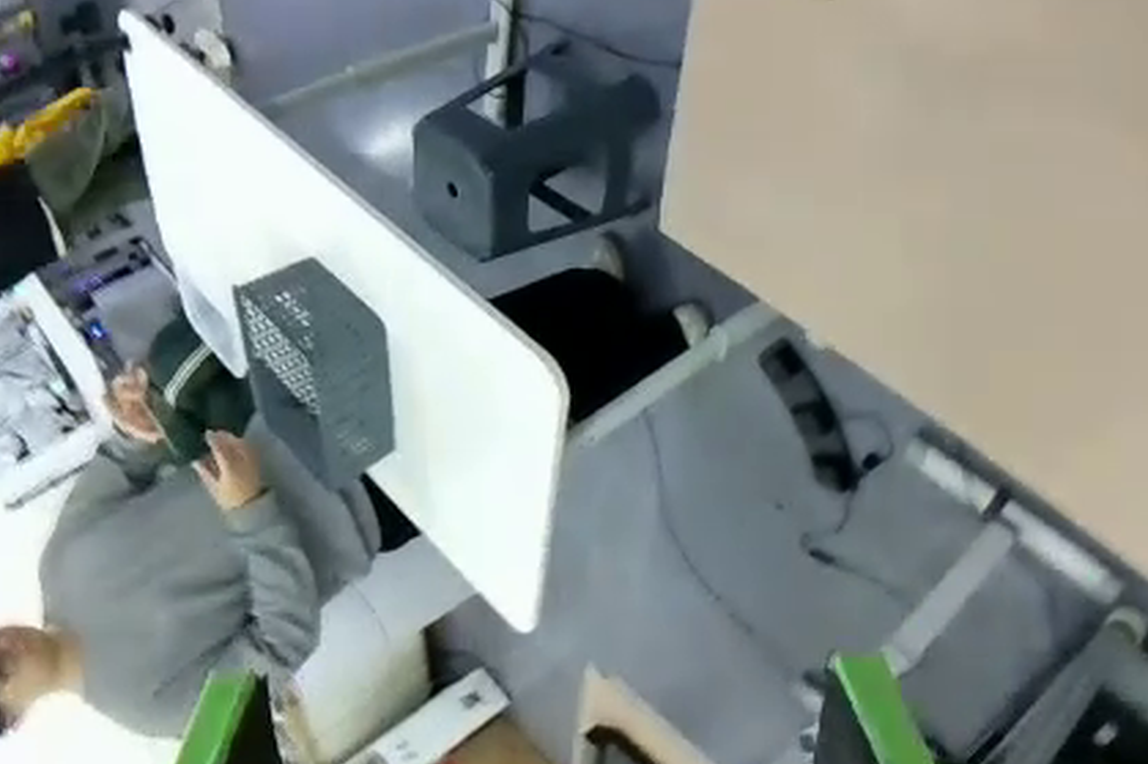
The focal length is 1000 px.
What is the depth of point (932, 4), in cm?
53.9
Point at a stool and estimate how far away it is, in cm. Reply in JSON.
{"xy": [480, 173], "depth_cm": 184.5}
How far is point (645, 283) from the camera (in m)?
2.33
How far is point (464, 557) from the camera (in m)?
1.53
